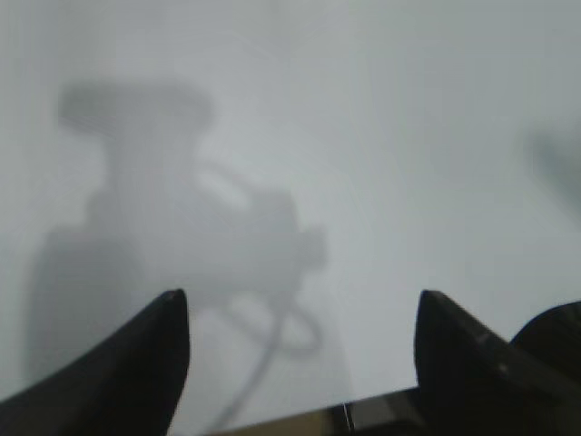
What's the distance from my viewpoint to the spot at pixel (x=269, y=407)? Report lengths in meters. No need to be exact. 0.24 meters
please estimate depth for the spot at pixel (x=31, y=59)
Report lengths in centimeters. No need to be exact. 26 centimeters
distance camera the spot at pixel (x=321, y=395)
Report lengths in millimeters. 237 millimeters
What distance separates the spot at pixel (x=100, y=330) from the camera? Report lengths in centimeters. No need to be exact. 24 centimeters
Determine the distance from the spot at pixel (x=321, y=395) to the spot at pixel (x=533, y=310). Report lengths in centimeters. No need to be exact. 12 centimeters
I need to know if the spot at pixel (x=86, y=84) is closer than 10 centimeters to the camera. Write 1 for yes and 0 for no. 0
